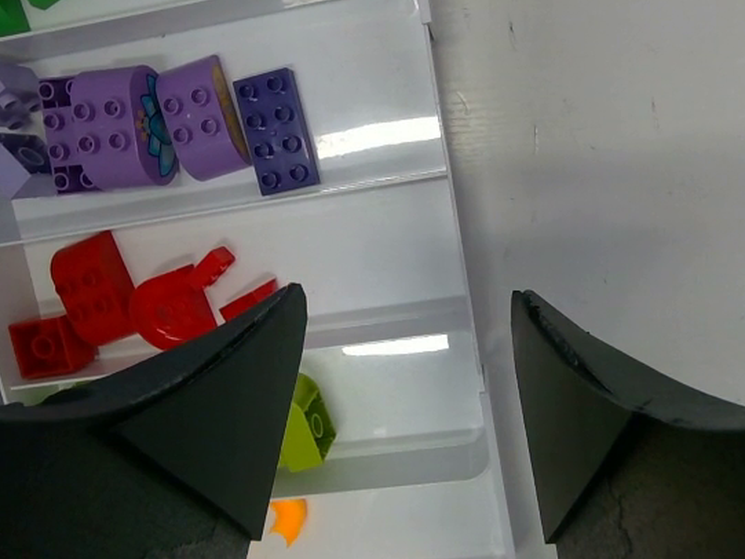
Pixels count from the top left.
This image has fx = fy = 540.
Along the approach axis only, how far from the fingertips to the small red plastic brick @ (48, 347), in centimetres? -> 6.0
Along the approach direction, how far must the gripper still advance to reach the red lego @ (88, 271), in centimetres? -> 8.8
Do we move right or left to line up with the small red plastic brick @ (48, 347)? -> left
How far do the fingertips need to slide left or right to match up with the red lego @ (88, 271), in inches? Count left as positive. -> 7.2
